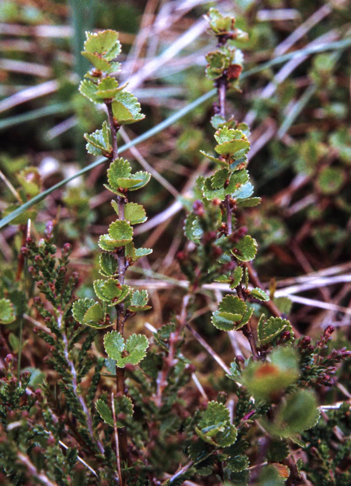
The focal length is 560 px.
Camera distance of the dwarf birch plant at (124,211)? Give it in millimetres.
Depth: 187 millimetres.

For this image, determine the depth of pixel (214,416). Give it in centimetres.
Maybe 17.3 centimetres.

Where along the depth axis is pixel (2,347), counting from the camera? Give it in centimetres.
Roughly 22.2 centimetres.

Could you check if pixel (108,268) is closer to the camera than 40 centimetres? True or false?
true

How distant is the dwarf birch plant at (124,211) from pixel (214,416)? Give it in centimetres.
It comes to 7.2 centimetres.

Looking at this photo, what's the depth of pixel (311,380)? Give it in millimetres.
Its depth is about 186 millimetres.

